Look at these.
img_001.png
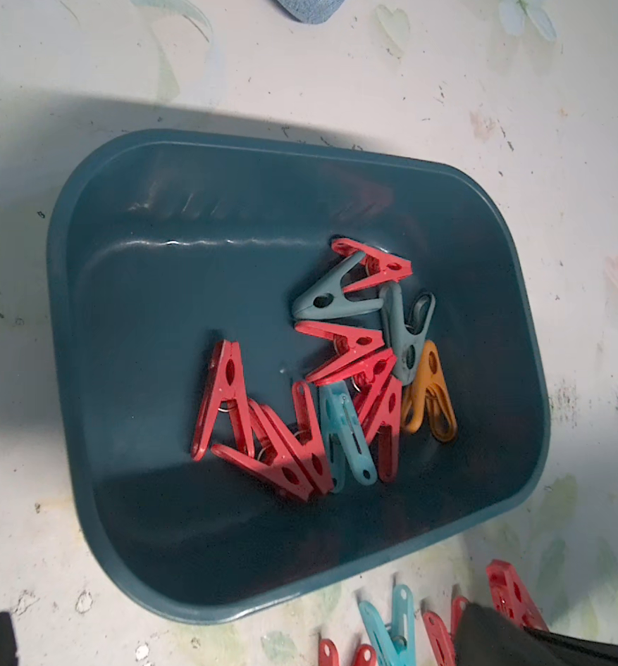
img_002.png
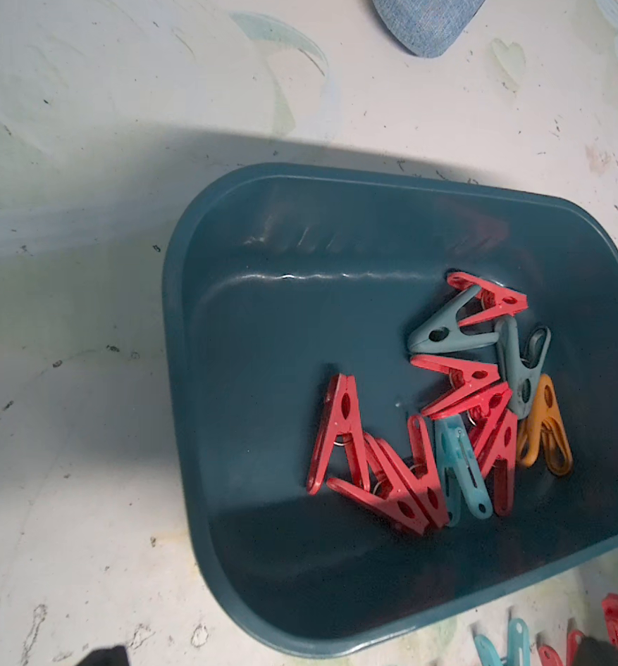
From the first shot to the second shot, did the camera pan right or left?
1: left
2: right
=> 1: left
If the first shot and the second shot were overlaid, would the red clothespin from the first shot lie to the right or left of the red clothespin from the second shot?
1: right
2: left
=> 2: left
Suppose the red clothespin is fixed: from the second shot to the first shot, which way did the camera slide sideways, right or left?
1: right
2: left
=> 1: right
